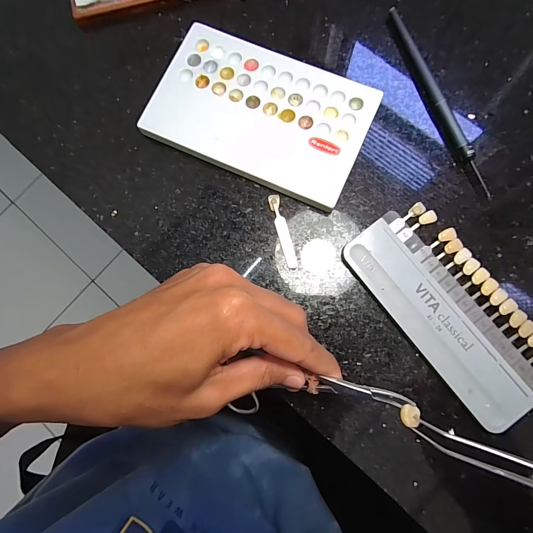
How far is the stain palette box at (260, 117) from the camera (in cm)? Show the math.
Edge pixels: (164, 72), (358, 154)
True size ≈ 15.5 cm
Size in pixels = √((358 − 164)² + (154 − 72)²) = 211 px
Focal length ≈ 310 px
Depth = focal length × true size ÷ size in pixels = 310 × 15.5 ÷ 211 = 22.8 cm
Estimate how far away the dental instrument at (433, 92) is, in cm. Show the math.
Edge pixels: (388, 16), (489, 199)
True size ≈ 15.2 cm
Size in pixels = √((489 − 388)² + (199 − 16)²) = 209 px
Depth = focal length × true size ÷ size in pixels = 310 × 15.2 ÷ 209 = 22.5 cm
